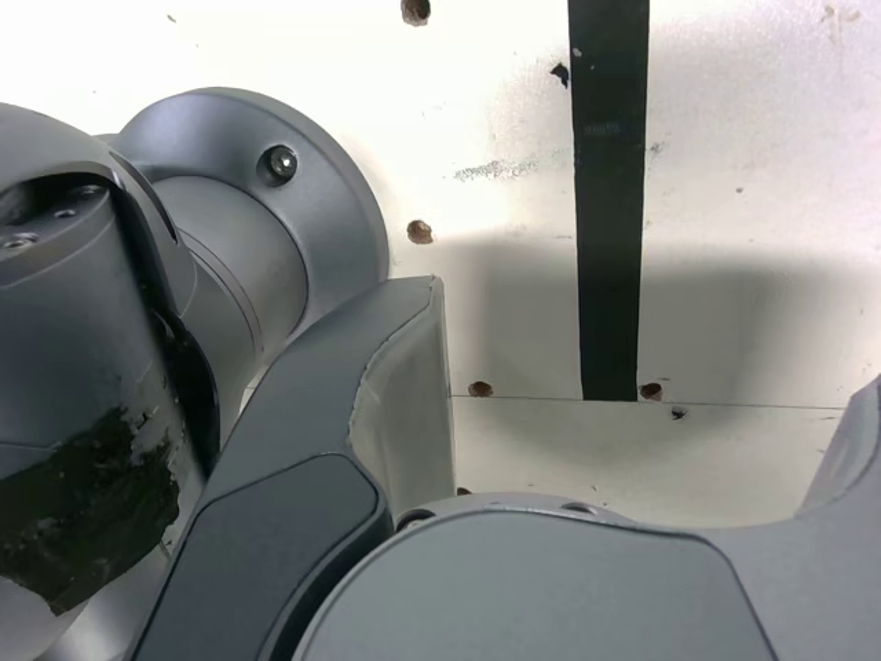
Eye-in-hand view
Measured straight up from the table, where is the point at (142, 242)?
8.4 centimetres
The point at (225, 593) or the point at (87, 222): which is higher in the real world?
the point at (225, 593)
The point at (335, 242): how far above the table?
1.6 centimetres
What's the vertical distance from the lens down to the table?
16.6 centimetres
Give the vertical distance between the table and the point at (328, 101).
0.0 centimetres
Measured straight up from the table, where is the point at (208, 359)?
8.0 centimetres
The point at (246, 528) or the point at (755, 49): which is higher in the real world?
the point at (246, 528)
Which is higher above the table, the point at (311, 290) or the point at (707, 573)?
the point at (707, 573)
